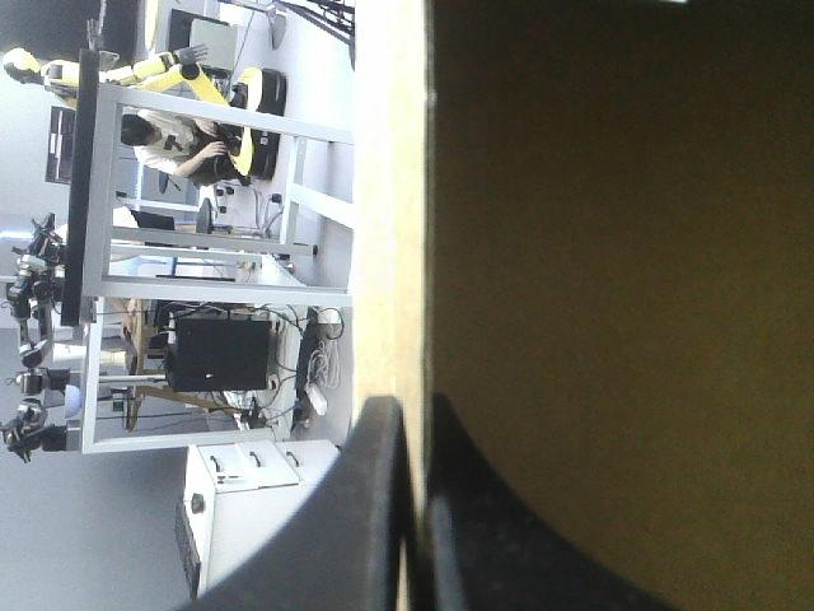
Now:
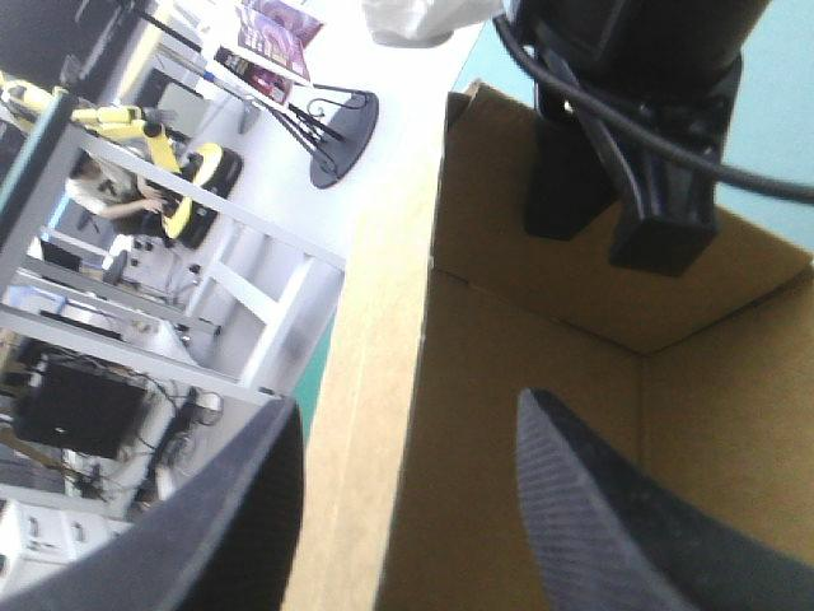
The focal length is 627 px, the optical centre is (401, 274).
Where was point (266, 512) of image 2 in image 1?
on the gripper
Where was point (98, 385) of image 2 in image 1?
[227, 327]
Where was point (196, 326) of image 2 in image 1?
[295, 251]
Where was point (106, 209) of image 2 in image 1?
[179, 166]
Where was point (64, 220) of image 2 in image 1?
[146, 188]
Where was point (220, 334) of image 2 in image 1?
[318, 253]
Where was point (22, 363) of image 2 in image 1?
[156, 326]
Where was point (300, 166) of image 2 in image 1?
[339, 58]
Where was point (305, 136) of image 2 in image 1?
[335, 26]
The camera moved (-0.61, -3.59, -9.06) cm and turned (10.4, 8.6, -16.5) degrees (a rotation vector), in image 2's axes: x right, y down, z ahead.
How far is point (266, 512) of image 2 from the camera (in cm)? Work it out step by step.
Same point in image 1: it moves with the camera, so can't triangulate
Depth by eye ≈ 9.4 cm
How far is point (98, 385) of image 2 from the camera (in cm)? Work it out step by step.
Same point in image 1: (227, 327)
Lens distortion: small
Without the rotation = (227, 327) rotated by (-10.4, -8.6, 16.5) degrees = (89, 379)
Disparity in x = 89 − 98 = -9 px, too small to triangulate
Depth by eye ≈ 298.0 cm
